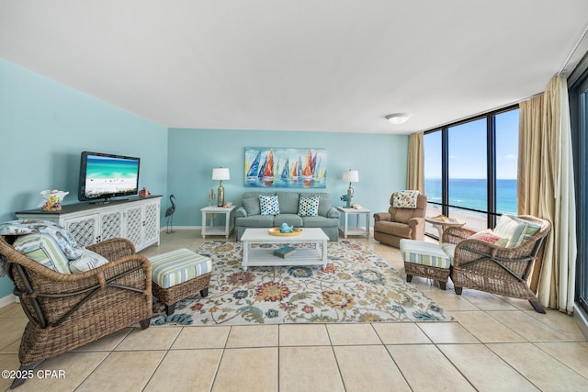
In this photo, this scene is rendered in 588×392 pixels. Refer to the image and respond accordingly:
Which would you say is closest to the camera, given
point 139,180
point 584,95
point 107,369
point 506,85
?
point 107,369

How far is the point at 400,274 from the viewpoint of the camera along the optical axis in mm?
2984

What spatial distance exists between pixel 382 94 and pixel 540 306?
287cm

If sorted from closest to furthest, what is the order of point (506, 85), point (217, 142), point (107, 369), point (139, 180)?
point (107, 369), point (506, 85), point (139, 180), point (217, 142)

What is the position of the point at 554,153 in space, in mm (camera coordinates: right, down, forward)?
(2713, -440, 2312)

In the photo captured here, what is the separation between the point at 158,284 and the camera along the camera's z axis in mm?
2029

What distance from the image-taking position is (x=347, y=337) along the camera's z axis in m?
1.80

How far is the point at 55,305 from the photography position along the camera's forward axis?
1448mm

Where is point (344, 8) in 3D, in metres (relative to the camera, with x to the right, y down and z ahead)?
(0.34, -1.25, 1.48)

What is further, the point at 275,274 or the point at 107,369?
the point at 275,274

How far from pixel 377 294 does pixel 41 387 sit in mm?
2704

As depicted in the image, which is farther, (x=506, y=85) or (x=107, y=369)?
(x=506, y=85)

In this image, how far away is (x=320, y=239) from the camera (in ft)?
10.2

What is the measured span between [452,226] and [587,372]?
195cm

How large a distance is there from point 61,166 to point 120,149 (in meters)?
1.11

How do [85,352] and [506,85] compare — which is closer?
[85,352]

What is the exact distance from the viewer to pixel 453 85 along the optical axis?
8.79 ft

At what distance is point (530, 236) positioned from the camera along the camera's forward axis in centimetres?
224

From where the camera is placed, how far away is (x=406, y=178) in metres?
5.77

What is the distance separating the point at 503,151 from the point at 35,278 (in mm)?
5963

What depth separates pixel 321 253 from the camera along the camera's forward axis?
133 inches

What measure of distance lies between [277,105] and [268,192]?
2.37 m

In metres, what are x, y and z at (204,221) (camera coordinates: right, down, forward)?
(-1.88, 0.54, 4.66)
